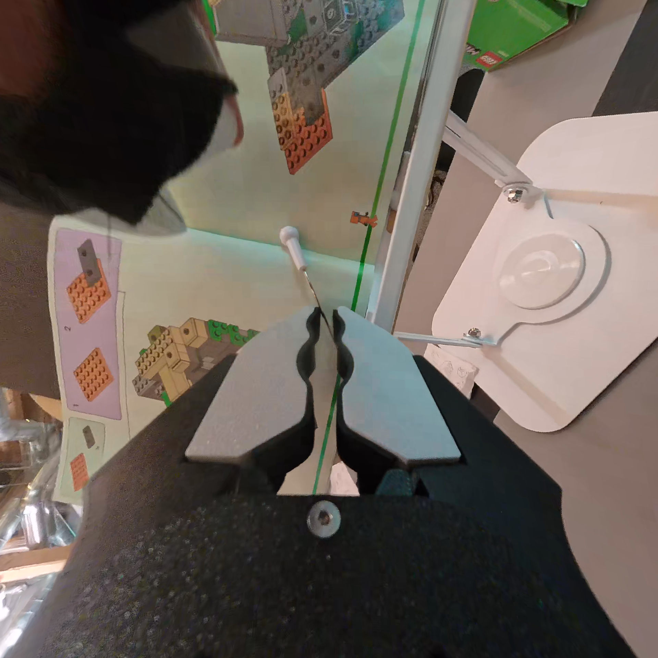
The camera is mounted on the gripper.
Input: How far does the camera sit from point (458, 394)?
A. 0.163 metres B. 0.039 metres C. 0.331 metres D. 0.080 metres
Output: D.
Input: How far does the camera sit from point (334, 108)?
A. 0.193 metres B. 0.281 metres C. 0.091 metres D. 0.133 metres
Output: D.
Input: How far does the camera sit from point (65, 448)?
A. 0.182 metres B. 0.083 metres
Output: A.
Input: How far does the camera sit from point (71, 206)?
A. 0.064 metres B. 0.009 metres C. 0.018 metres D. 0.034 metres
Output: A.
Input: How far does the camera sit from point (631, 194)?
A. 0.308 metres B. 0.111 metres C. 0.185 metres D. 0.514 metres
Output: C.
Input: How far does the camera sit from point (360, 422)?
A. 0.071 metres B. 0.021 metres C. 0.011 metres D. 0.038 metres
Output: A.
